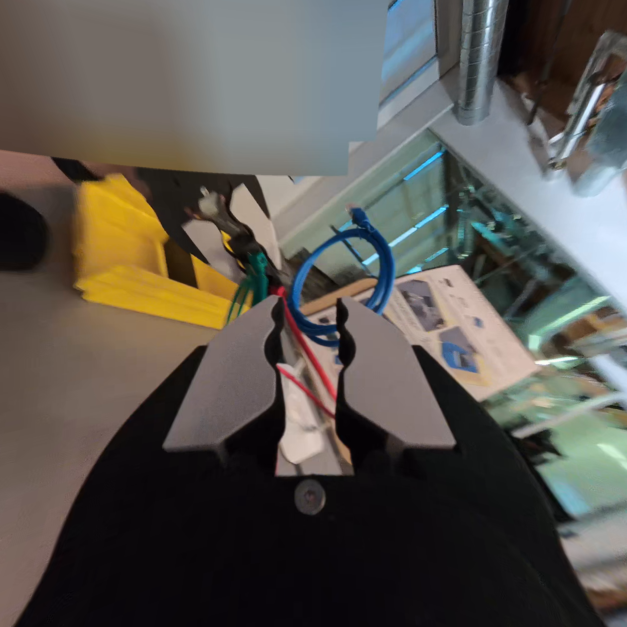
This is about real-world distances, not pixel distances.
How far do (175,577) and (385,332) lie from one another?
84mm

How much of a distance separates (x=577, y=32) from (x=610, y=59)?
93.2 centimetres

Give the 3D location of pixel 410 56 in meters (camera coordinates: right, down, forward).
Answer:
(1.030, -2.718, 2.780)

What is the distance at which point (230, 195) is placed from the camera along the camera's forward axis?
250 mm

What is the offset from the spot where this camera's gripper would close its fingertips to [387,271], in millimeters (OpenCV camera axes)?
(58, -25, 56)

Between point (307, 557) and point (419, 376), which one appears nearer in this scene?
point (307, 557)

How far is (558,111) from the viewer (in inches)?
99.07

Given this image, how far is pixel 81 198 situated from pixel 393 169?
374.8cm

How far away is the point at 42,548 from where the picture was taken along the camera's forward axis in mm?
224

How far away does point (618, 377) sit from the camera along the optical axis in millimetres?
2842

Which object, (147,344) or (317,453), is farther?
(317,453)

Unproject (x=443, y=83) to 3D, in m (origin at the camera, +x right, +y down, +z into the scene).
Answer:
(1.469, -2.593, 2.969)

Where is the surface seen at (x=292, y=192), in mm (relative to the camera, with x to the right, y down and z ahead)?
(-287, -1619, 3529)

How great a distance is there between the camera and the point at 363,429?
0.068m

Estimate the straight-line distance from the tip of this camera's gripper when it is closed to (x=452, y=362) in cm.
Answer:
46.0

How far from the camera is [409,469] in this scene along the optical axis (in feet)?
0.202

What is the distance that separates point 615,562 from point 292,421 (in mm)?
4695

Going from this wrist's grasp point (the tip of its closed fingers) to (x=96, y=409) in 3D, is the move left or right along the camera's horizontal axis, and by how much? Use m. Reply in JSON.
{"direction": "left", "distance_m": 0.255}

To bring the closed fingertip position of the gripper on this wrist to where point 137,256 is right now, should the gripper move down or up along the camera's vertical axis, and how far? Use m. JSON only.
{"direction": "up", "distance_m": 0.100}

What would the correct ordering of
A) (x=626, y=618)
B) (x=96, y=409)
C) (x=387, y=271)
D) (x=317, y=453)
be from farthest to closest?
(x=626, y=618)
(x=317, y=453)
(x=96, y=409)
(x=387, y=271)

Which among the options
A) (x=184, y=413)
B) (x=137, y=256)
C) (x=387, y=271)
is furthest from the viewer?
(x=137, y=256)

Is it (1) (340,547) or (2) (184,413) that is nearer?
(1) (340,547)

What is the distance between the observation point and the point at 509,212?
3.190 meters

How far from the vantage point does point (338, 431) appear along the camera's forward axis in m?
0.077

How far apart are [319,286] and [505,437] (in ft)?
15.395

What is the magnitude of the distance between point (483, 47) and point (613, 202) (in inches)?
66.69

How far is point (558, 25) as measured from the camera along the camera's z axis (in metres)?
1.869
